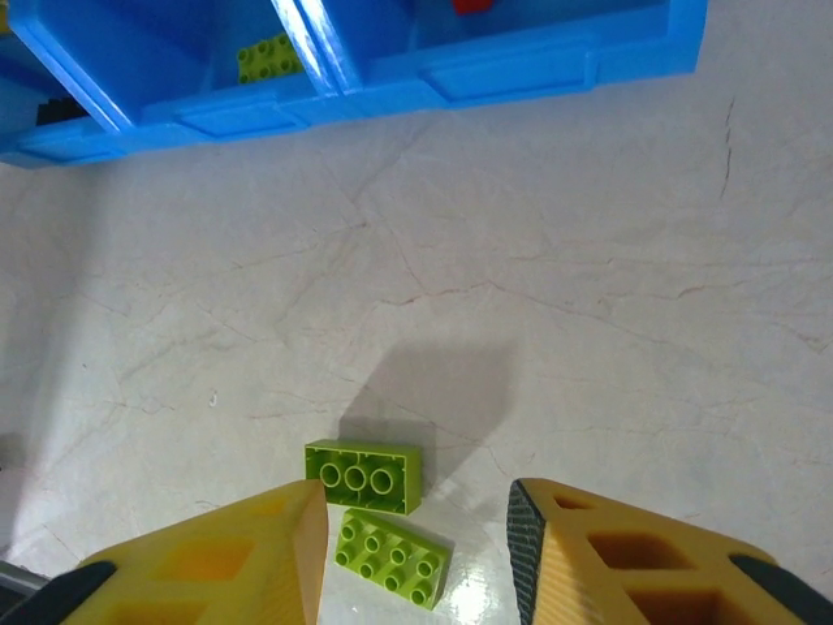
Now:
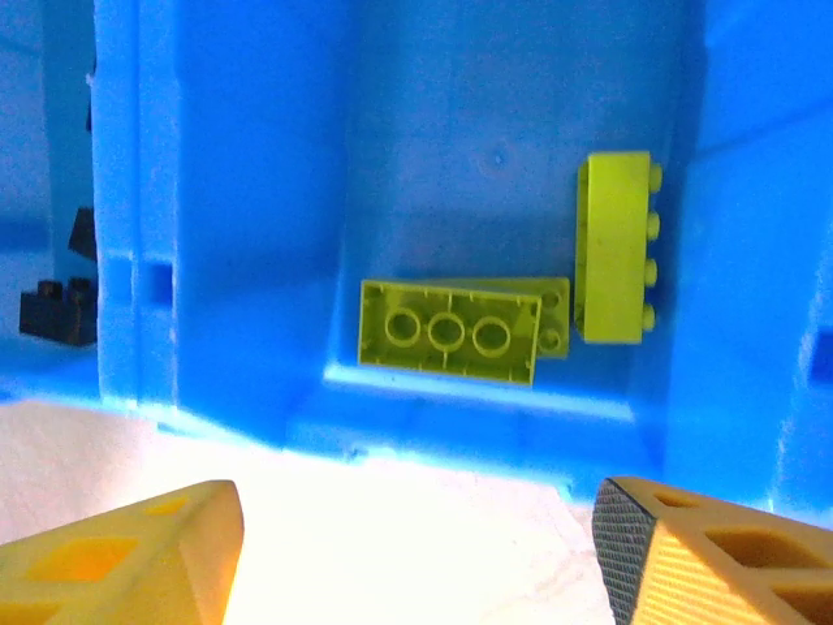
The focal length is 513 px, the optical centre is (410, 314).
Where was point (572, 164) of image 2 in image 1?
out of view
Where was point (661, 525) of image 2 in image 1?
on the gripper
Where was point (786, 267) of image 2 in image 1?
out of view
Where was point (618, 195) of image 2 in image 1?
out of view
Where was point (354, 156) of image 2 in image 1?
out of view
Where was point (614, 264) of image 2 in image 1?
out of view
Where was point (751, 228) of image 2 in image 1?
out of view
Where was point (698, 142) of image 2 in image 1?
out of view
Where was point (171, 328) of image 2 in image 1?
out of view
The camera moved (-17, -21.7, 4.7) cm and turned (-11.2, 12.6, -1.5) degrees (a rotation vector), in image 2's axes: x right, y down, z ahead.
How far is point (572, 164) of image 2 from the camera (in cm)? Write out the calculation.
In image 1: out of view, so can't triangulate
Estimated depth ≈ 19.9 cm
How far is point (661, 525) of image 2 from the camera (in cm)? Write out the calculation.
In image 1: it moves with the camera, so can't triangulate
Estimated depth ≈ 7.1 cm
